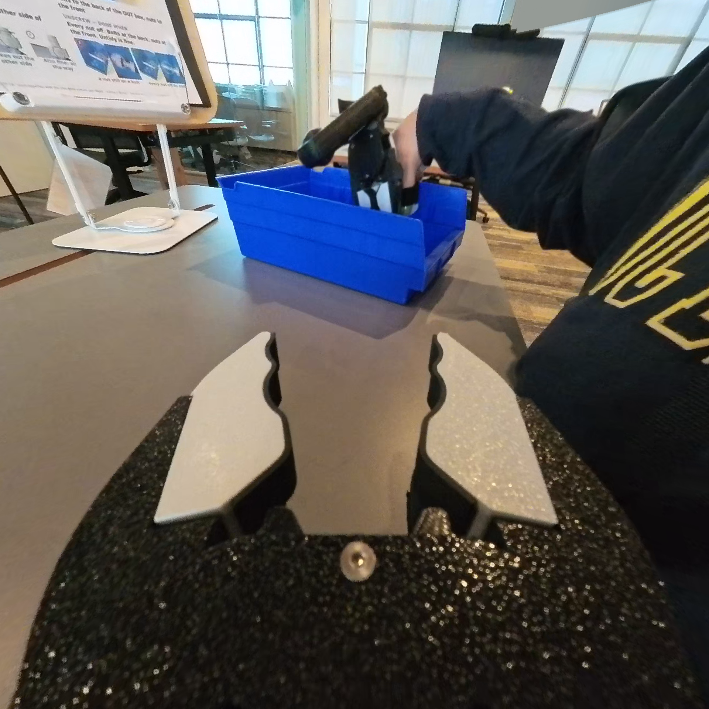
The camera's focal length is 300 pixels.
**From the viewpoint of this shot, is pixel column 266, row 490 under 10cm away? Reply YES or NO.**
YES.

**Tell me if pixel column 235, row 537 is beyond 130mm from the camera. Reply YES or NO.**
NO.

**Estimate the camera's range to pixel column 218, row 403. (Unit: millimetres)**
Approximately 87mm.

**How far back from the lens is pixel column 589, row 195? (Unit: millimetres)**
Approximately 288mm.

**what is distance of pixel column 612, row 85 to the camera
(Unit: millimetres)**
Approximately 4620mm.

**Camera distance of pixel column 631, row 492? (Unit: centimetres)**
Approximately 14.6cm.

